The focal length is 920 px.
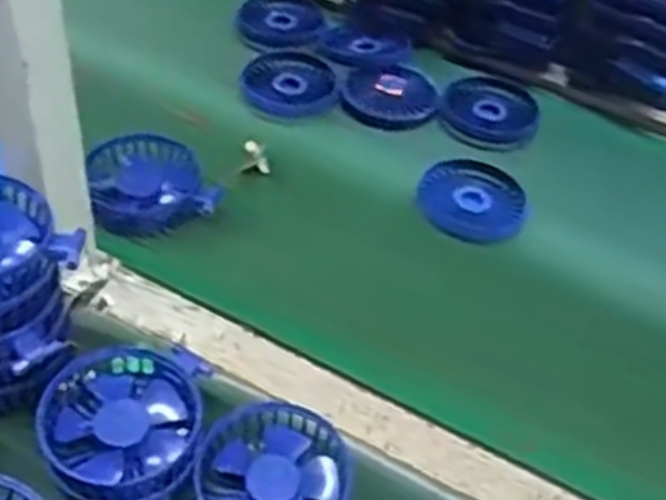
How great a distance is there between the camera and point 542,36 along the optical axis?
2.843ft

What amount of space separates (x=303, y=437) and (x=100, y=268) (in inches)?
7.78

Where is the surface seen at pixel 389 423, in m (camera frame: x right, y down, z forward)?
(0.036, 0.109, 0.583)

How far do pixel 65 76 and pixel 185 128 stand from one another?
186mm

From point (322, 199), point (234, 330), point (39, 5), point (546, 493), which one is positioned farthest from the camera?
point (322, 199)

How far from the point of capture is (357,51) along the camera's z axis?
86.8cm

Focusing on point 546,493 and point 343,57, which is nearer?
point 546,493

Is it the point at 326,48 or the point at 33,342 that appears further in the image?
the point at 326,48

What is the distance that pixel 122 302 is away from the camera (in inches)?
24.61

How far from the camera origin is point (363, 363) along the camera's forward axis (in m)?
0.982

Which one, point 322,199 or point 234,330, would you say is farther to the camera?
point 322,199

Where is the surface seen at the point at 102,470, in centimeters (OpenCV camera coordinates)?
(-12.8, 12.2, 50.8)

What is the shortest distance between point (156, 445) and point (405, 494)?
152mm

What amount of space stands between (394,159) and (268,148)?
110 mm

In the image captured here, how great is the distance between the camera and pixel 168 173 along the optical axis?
0.705 m

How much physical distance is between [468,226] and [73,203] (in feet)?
0.995

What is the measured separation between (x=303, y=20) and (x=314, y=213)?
0.203 metres

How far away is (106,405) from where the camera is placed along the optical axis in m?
0.536

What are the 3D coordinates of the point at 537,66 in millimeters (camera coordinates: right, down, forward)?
(191, -171, 874)

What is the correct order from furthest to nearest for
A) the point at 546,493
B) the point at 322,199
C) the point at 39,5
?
the point at 322,199
the point at 546,493
the point at 39,5

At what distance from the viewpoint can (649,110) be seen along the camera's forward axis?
0.847 meters

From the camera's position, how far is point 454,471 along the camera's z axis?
56.2 centimetres

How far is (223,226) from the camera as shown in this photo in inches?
30.59
